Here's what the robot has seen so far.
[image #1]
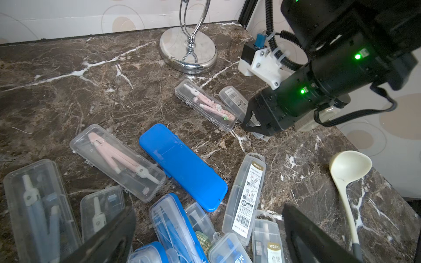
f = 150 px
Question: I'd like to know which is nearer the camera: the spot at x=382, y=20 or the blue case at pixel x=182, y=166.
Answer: The spot at x=382, y=20.

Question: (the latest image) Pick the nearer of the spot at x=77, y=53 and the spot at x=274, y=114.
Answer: The spot at x=274, y=114.

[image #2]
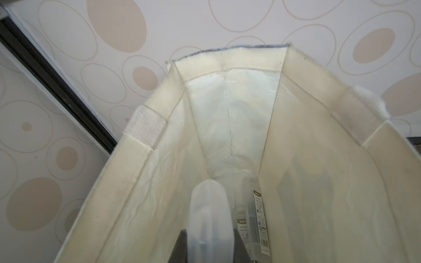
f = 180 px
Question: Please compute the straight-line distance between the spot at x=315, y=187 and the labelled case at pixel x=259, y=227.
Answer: About 6.2 inches.

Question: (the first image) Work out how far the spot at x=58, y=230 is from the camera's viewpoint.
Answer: About 6.7 inches.

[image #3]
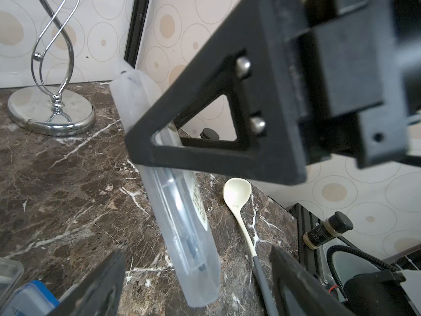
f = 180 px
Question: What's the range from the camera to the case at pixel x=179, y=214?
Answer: About 3.9 inches.

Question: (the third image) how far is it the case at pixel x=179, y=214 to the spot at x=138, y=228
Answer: About 8.7 inches.

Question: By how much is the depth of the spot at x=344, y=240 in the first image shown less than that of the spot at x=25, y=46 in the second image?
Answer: 4.0 inches.

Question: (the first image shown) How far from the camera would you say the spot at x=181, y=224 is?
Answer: About 6.7 inches.

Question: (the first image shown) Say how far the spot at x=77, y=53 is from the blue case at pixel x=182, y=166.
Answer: About 12.0 inches.

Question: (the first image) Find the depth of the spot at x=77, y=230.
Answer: About 6.9 inches.

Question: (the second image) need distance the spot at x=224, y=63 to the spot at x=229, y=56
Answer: About 0.5 inches.

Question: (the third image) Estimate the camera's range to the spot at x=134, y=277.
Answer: About 9.2 inches.

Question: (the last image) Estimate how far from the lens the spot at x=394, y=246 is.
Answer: About 20.8 inches.

